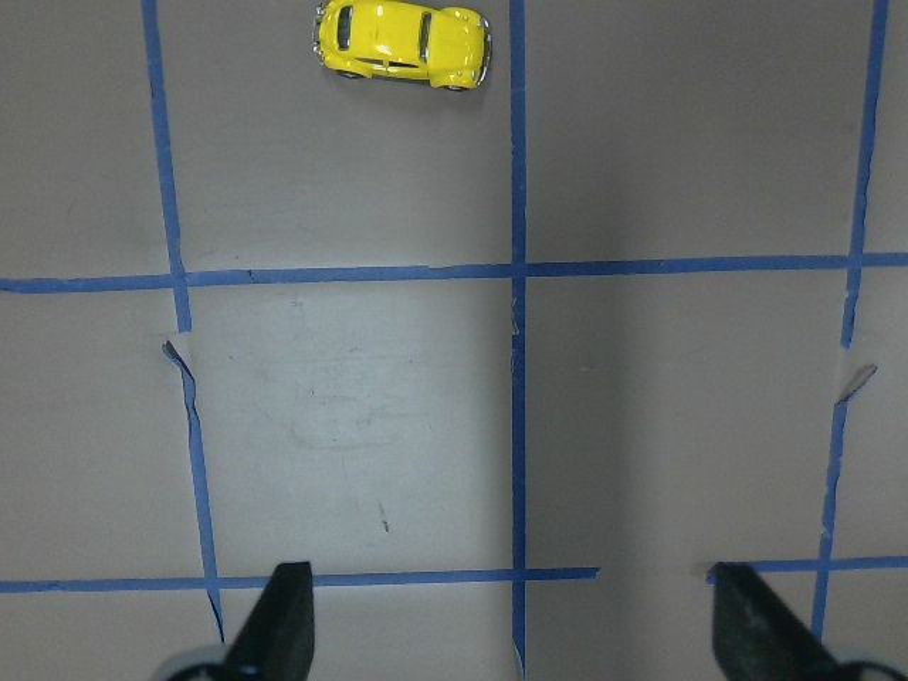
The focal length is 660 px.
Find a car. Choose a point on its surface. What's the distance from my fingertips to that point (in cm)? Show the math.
Where the fingertips would meet: at (508, 578), depth ≈ 16.0 cm
Car: at (363, 39), depth ≈ 41.3 cm
Forward = object depth − fingertip depth = 41.3 − 16.0 = 25.3 cm
Right of the fingertips ≈ -7.3 cm
Down from the fingertips ≈ -24.8 cm
Total distance = √(forward² + right² + down²) = √(25.3² + (-7.3)² + (-24.8)²) = 36.2 cm
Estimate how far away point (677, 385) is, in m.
0.485
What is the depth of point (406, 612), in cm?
52.0
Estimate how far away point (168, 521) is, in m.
0.500
